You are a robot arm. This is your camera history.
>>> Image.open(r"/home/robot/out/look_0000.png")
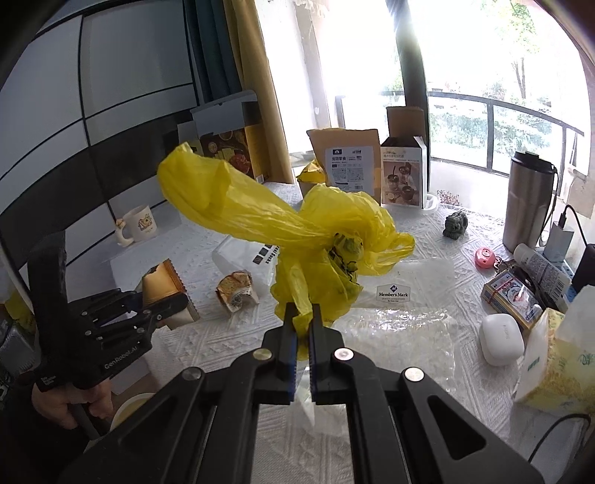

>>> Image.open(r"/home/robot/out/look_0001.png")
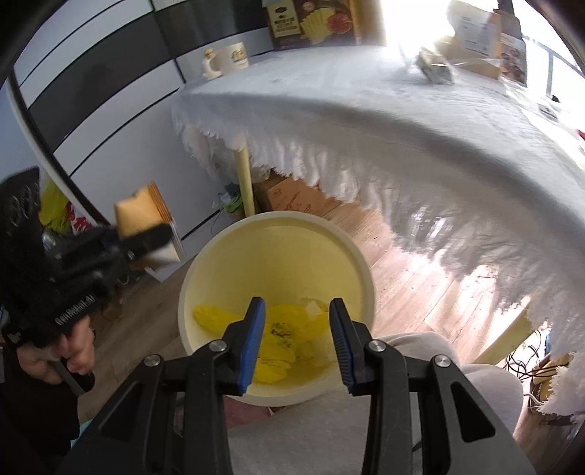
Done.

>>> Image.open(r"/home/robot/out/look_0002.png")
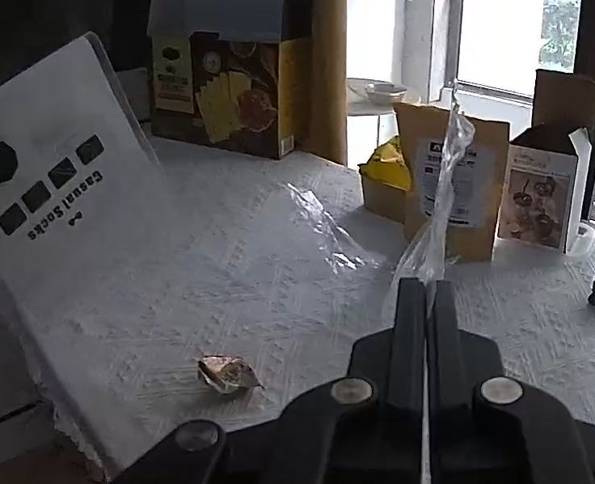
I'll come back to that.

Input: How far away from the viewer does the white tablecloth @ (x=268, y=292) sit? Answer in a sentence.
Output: It's 55.9 cm away.
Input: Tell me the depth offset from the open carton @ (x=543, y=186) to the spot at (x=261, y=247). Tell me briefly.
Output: 10.5 cm more distance.
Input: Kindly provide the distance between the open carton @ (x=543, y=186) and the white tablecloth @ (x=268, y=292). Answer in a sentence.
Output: The distance is about 34.6 cm.
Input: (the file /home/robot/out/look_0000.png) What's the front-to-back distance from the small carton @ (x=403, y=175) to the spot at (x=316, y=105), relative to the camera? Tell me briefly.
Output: Looks like 160.3 cm.
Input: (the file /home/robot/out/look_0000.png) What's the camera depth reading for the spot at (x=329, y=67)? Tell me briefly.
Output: Somewhere near 181.0 cm.
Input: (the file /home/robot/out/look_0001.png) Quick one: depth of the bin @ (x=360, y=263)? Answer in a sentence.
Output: The camera is 23.4 cm from the bin @ (x=360, y=263).
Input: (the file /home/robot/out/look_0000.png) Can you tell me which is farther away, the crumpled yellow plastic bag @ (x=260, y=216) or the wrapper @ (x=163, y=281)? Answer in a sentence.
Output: The wrapper is more distant.
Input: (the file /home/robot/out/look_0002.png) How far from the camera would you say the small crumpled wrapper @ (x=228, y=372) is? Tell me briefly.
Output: 41.1 cm, roughly.
